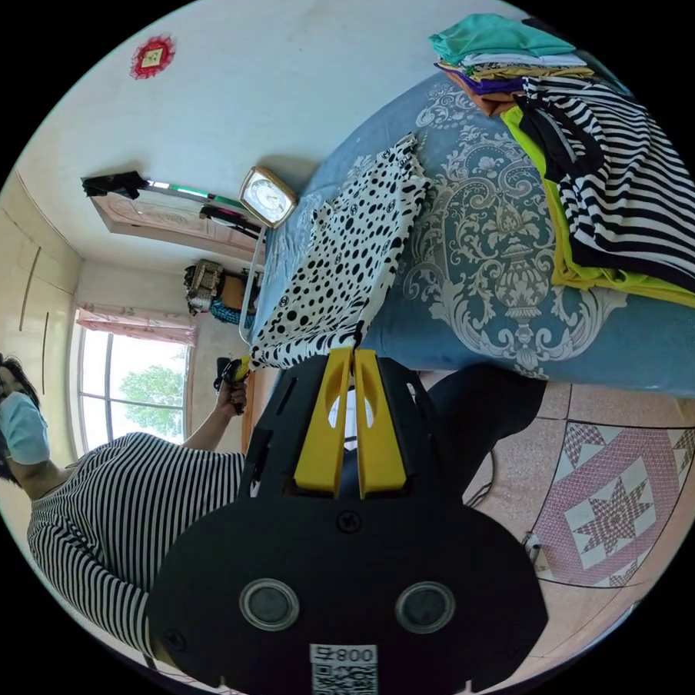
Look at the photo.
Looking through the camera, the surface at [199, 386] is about 389 centimetres away.
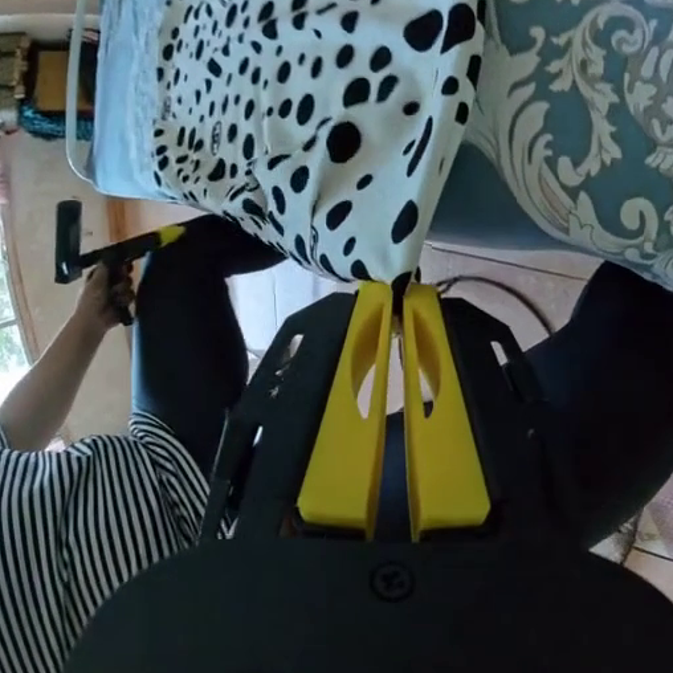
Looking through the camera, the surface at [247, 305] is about 221 centimetres away.
